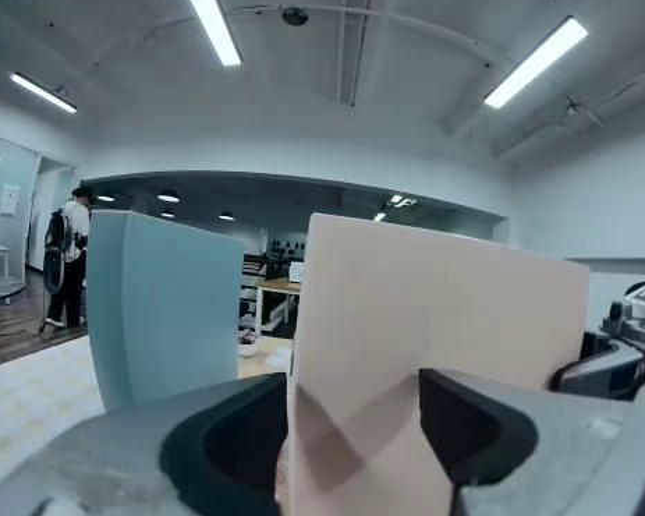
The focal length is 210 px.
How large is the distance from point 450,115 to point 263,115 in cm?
269.3

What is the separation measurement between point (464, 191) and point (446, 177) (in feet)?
1.11

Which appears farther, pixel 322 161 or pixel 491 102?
pixel 322 161

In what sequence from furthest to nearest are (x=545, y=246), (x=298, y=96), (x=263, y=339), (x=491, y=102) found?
(x=298, y=96) > (x=545, y=246) > (x=491, y=102) > (x=263, y=339)

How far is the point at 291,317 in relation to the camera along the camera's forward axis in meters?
3.59

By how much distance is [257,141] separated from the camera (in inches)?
107.53

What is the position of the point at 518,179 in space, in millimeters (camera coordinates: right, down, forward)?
(2978, -1280, 2341)

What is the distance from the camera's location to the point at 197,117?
109.12 inches

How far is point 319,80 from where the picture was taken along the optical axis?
2.49 meters

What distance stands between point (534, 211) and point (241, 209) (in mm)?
6461

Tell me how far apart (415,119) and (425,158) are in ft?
2.12

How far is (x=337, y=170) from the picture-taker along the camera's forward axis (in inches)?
105.03

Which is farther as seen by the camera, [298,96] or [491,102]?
[298,96]

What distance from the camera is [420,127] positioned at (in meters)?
2.60

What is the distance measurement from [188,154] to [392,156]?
2.96 meters

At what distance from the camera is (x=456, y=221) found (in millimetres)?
4252

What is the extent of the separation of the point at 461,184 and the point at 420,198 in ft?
2.22

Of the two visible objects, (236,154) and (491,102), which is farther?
(236,154)

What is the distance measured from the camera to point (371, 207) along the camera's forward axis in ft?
19.21

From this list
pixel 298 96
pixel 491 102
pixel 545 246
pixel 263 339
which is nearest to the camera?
pixel 263 339

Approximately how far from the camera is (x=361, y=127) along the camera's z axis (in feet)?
8.72

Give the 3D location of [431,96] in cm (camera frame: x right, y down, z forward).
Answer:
(138.7, -220.8, 222.7)

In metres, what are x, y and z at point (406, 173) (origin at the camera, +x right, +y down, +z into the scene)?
(1.108, -1.162, 2.617)
